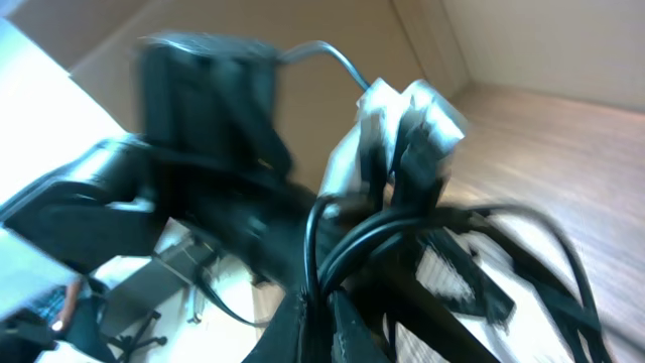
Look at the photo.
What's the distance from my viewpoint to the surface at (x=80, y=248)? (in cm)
The surface at (x=80, y=248) sits about 19.0cm away.
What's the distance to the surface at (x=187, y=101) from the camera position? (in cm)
Roughly 16.7cm.
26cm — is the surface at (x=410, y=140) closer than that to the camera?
yes
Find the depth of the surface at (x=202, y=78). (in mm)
Depth: 158mm.
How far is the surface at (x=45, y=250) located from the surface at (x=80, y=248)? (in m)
~0.021m
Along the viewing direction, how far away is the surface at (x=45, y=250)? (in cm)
I'd say 19.1cm.
